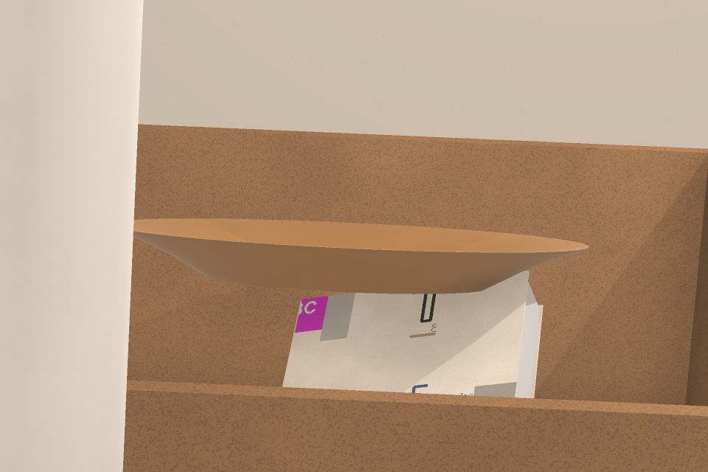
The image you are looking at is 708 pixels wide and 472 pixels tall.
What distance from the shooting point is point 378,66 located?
4.46m

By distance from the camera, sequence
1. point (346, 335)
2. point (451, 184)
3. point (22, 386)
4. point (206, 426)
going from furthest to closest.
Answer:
point (451, 184), point (346, 335), point (206, 426), point (22, 386)

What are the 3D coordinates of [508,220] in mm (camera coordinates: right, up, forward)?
(87, 8, 1043)

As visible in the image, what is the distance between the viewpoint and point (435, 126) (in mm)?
4492

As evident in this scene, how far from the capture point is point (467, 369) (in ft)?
2.80

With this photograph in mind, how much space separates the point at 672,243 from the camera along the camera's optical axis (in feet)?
3.42

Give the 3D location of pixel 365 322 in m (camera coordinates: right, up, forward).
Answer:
(0.006, -0.042, 0.897)

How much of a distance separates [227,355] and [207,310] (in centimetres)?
2.9

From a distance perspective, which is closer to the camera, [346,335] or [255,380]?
[346,335]

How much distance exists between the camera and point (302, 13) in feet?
14.56

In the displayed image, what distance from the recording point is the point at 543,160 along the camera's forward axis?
1.03 m

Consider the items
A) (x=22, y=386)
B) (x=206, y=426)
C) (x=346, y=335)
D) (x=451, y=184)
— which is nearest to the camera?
(x=22, y=386)

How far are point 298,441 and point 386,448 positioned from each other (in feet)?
0.10

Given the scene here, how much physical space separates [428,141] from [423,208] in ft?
0.13

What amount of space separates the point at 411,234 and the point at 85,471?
53.8cm

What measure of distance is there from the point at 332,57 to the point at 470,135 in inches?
15.06

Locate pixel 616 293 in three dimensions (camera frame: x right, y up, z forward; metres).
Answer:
(0.149, -0.033, 1.053)

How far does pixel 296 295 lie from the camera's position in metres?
1.06

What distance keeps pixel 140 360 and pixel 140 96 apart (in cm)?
350.3

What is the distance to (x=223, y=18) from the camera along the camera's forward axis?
445.8cm

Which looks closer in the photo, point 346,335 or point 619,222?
point 346,335

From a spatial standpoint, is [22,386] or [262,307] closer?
[22,386]

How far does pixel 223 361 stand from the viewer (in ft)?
3.52
